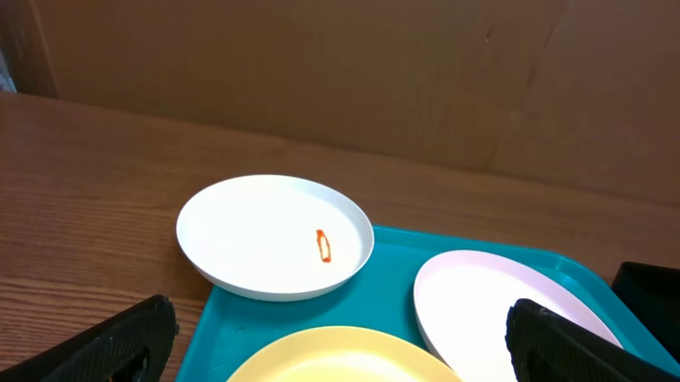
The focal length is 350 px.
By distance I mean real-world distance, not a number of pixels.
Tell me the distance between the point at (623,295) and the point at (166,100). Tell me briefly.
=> About 27.5 inches.
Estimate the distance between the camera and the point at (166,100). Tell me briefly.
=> The point at (166,100) sits about 23.2 inches away.
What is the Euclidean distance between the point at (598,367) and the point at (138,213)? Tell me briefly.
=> Roughly 15.7 inches.
